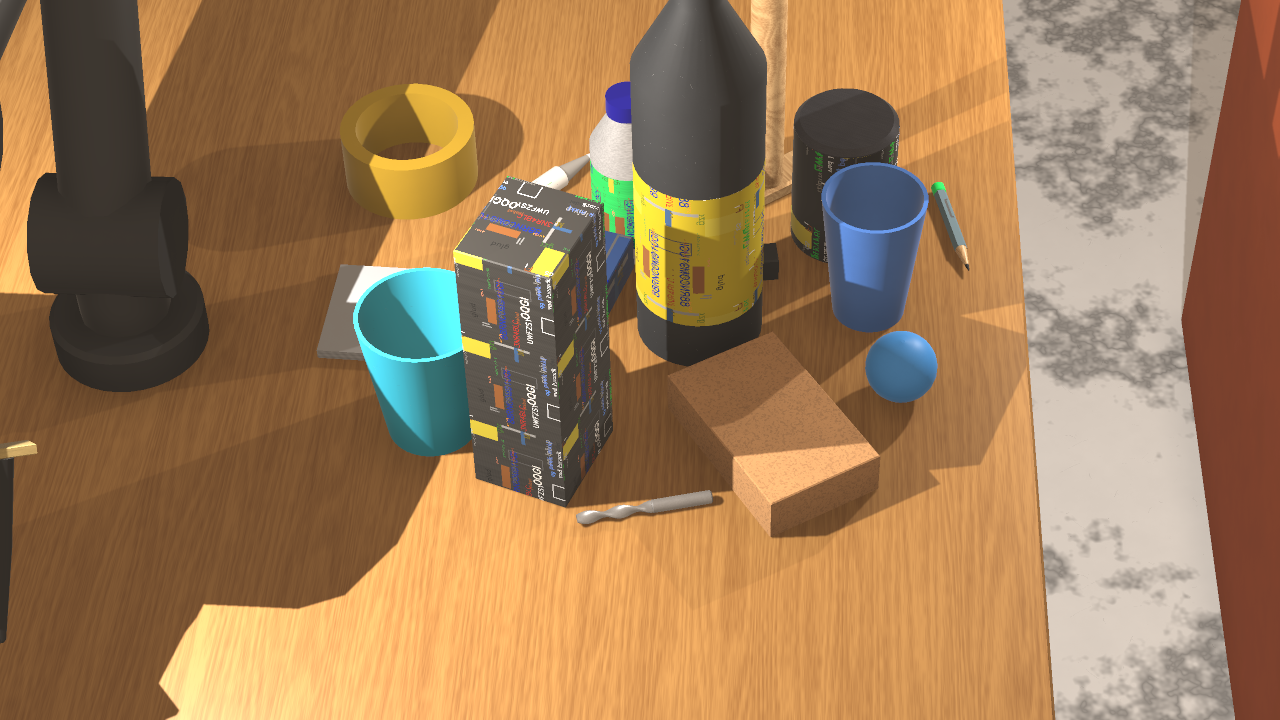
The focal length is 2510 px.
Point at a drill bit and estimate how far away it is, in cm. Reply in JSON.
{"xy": [648, 506], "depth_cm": 164.1}
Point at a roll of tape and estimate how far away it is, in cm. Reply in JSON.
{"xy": [412, 177], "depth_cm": 182.3}
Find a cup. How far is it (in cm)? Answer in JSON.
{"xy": [872, 242], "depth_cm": 168.4}
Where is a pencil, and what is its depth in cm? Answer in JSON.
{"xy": [950, 222], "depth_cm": 182.4}
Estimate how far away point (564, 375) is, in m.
1.572
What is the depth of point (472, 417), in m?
1.625
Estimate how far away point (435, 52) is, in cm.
198.9
